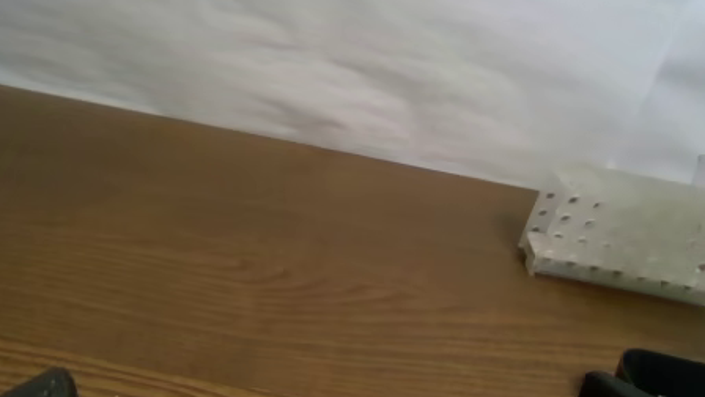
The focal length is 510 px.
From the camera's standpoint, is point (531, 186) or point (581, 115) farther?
point (531, 186)

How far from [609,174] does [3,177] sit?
1.855 ft

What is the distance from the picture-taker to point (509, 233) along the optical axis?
0.546 m

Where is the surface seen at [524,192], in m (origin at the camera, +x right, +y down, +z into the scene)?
(0.213, -0.006, 0.645)

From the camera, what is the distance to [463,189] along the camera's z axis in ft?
2.039

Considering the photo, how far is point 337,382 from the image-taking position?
32.6 cm

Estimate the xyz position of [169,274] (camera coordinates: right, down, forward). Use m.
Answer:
(-0.141, 0.059, 0.384)

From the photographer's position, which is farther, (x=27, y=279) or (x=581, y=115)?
(x=581, y=115)

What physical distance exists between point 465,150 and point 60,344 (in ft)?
1.578

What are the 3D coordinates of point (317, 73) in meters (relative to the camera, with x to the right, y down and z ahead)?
(-0.042, -0.145, 0.595)

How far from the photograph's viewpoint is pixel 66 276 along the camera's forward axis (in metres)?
0.360

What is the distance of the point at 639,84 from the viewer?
590 mm

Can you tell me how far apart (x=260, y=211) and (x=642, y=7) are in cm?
45.2

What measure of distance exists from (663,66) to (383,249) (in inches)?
15.04

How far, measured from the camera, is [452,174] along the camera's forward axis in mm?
651

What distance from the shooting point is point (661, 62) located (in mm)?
579

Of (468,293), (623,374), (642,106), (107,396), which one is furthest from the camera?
(642,106)

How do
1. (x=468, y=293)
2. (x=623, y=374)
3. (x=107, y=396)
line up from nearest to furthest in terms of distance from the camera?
(x=107, y=396) < (x=623, y=374) < (x=468, y=293)

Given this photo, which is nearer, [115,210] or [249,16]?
[115,210]

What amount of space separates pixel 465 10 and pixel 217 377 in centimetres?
44.7

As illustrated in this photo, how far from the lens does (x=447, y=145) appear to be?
0.632 meters

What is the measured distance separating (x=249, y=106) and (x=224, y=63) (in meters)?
0.057

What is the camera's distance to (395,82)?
0.597 metres
